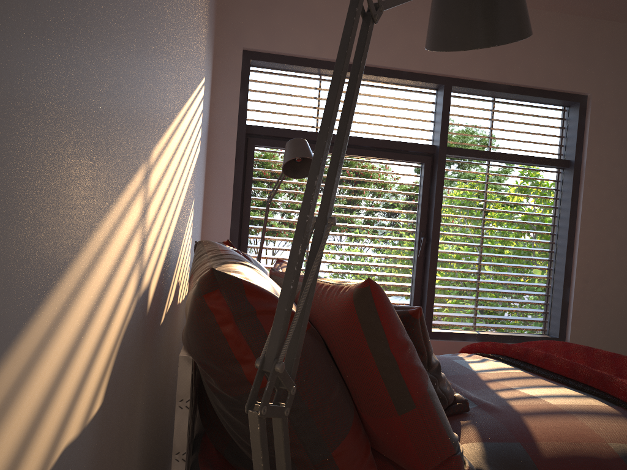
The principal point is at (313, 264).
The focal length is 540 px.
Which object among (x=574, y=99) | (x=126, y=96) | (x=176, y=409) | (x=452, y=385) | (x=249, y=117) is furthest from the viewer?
(x=574, y=99)

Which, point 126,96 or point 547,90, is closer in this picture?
point 126,96

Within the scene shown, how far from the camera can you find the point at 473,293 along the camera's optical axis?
13.8 feet

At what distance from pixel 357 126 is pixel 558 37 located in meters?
1.65

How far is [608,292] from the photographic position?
13.8ft

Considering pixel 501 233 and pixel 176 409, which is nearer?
pixel 176 409

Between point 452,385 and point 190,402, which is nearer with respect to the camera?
point 190,402

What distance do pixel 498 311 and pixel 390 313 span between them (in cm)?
328

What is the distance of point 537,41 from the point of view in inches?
158

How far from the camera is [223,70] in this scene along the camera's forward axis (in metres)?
3.67

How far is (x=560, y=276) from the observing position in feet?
13.9

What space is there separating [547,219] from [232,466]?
3.67 metres

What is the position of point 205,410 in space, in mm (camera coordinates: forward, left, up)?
(1458, 291, -391)

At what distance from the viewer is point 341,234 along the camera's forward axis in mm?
4031

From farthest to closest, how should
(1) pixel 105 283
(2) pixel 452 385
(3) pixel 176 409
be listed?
(2) pixel 452 385 > (3) pixel 176 409 > (1) pixel 105 283

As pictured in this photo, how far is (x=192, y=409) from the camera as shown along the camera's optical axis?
1407mm

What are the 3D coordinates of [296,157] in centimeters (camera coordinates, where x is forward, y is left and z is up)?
(281, 9, 56)

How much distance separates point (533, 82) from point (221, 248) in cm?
334

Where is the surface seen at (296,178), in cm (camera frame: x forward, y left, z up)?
(297, 9, 47)

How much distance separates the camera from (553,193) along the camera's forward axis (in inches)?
169

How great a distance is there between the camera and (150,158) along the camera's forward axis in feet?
3.66

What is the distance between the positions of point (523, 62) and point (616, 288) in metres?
1.87

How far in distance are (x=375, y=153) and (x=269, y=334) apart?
3.68m
